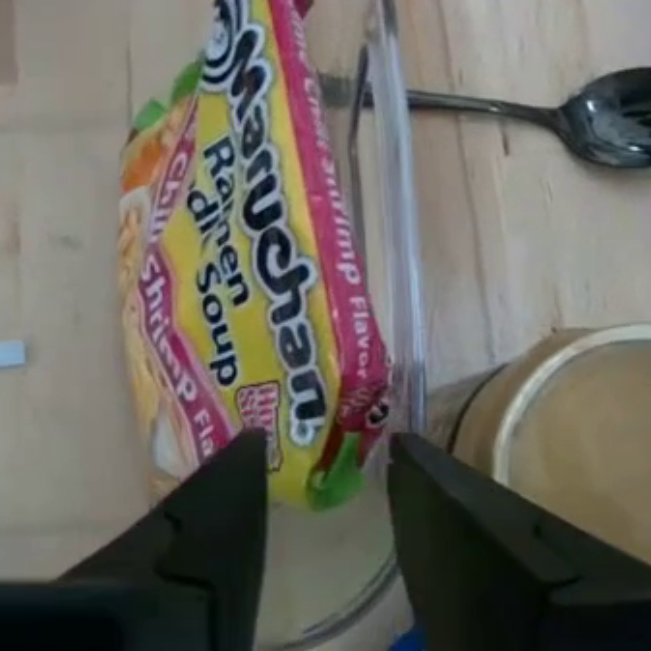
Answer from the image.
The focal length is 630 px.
Q: Pulling a string tight with the tan-lidded round cup as the anchor and the packet at 257,354 as the far end, which way does it stretch in the image, right or left?
A: left B: right
A: A
Q: If x increases rightward in the image, is the image x of the tan-lidded round cup minus the image x of the packet at 257,354 negative or positive?
A: positive B: negative
A: A
